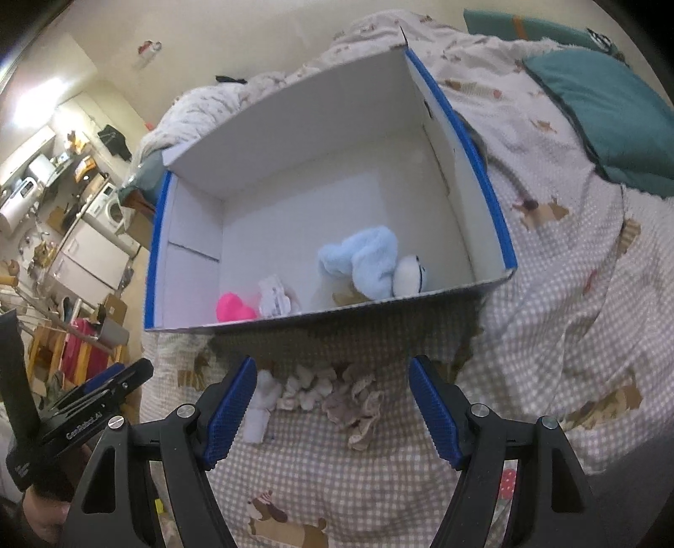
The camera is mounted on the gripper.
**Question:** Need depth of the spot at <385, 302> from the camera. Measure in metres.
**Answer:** 0.144m

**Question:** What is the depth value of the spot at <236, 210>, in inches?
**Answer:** 14.3in

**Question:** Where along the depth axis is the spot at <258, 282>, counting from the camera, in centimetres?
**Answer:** 31.7cm

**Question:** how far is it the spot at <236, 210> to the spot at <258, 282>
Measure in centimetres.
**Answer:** 13.4cm

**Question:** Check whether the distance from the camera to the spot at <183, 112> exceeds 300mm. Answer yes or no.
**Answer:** Yes

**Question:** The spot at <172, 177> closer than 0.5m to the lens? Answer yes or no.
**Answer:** Yes

